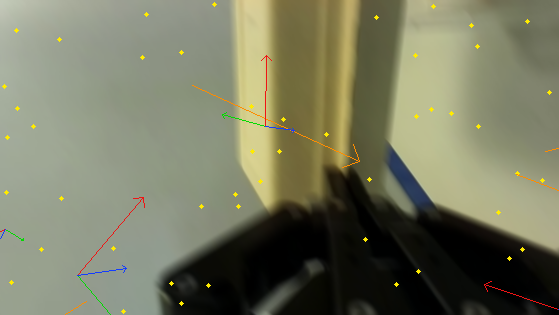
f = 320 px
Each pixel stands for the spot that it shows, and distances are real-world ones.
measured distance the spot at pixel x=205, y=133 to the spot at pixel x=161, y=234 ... 25.1 cm
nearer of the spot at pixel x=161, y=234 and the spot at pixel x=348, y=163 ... The spot at pixel x=348, y=163
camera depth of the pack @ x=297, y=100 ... 15.8 cm
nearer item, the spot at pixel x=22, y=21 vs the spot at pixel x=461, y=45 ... The spot at pixel x=461, y=45
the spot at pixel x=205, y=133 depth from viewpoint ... 77.0 cm
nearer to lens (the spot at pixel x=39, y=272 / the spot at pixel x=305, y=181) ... The spot at pixel x=305, y=181
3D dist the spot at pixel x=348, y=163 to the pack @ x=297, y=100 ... 4.0 cm
